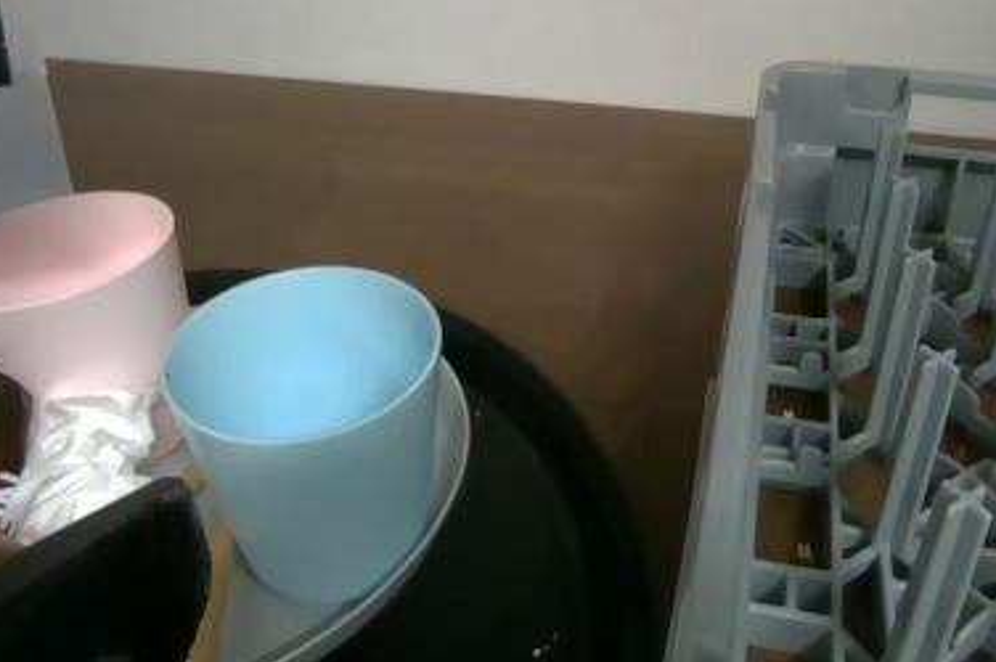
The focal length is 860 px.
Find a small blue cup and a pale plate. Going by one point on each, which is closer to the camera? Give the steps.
Small blue cup: at (303, 364), depth ≈ 27.8 cm
Pale plate: at (284, 634), depth ≈ 25.2 cm
Compare the depths: 25.2 < 27.8
Closer to the camera: pale plate
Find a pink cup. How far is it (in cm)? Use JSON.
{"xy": [83, 319], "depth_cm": 26.7}
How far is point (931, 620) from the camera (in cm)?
20.8
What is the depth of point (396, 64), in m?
0.66
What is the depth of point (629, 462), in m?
0.33
